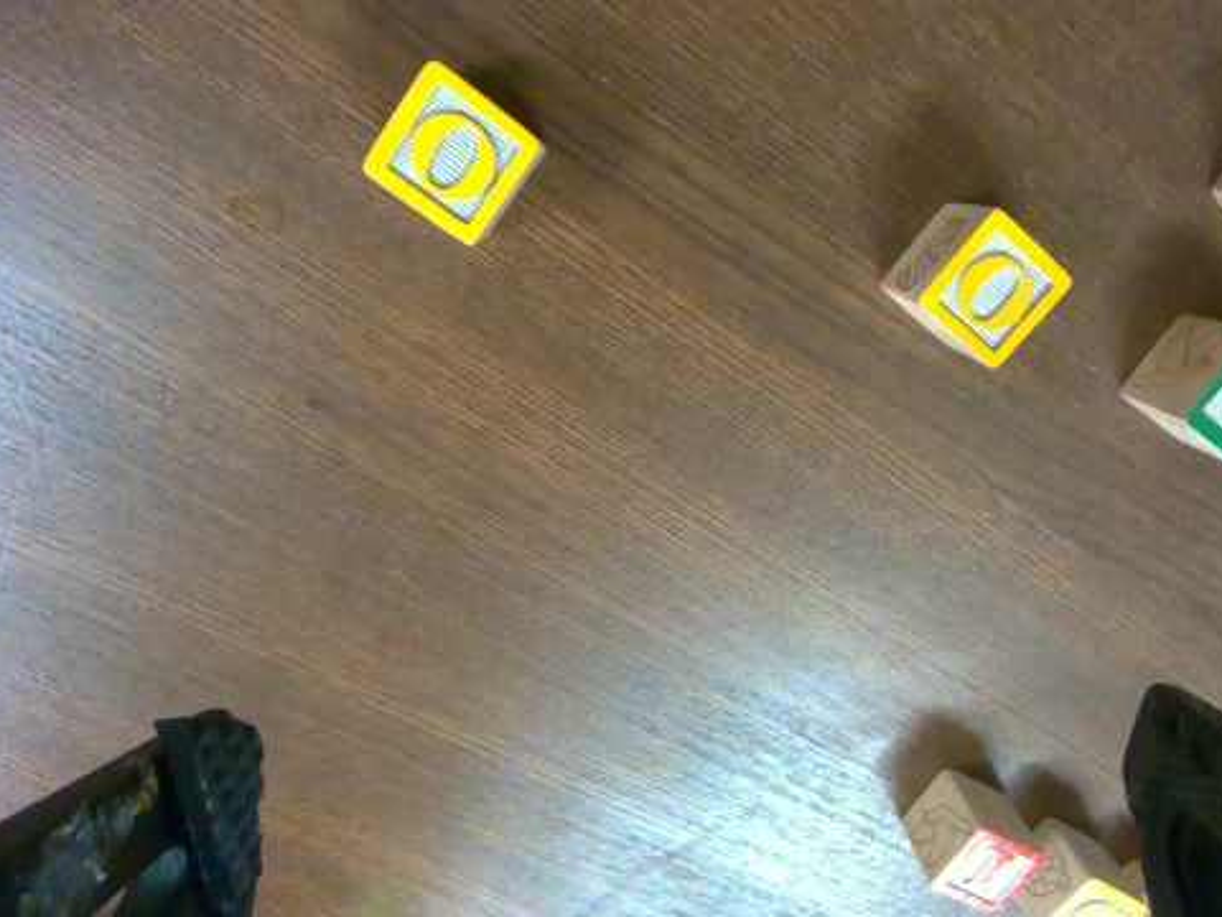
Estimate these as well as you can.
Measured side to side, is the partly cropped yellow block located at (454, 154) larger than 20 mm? Yes.
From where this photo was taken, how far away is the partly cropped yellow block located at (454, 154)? About 19.1 cm.
